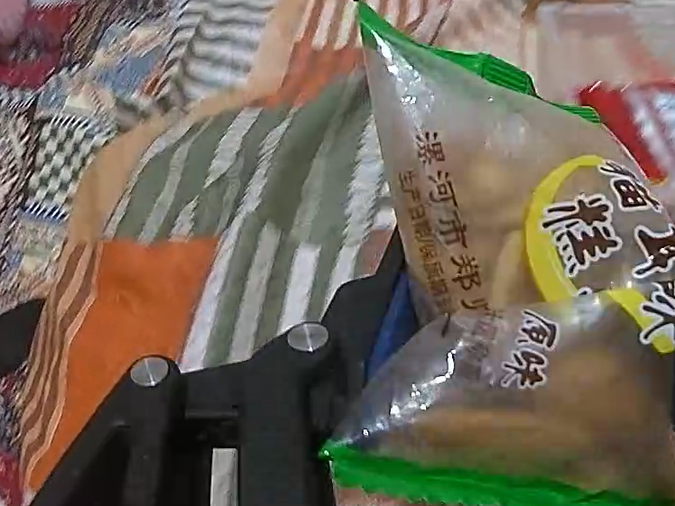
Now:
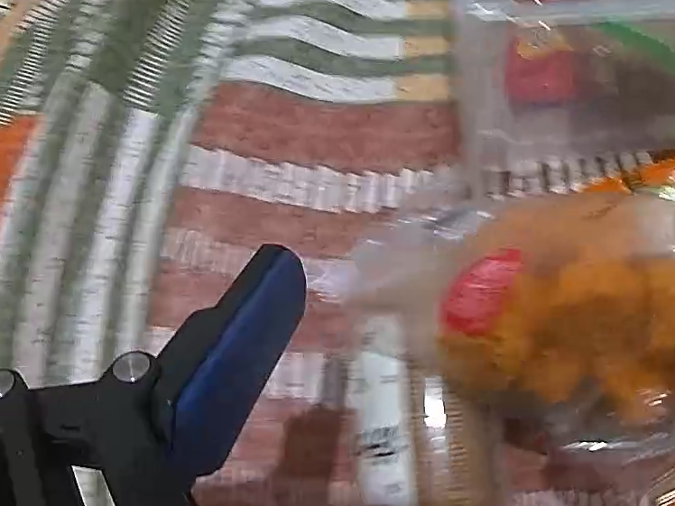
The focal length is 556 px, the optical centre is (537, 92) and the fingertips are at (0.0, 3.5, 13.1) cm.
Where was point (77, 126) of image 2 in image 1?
[255, 258]
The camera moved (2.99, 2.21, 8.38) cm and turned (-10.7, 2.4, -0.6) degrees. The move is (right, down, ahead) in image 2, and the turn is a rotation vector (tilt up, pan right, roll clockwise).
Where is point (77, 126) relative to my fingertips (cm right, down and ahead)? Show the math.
Match in image 1: (255, 258)
Lens distortion: too large to triangulate
Estimated depth ≈ 16.2 cm
Right of the camera ≈ -18.1 cm
Down from the camera ≈ 1.4 cm
From the fingertips = (right, down, depth) − fingertips = (-18.1, 1.4, 16.2) − (0.0, 3.5, 13.1) = (-18.1, -2.1, 3.1) cm
Between the fingers? no
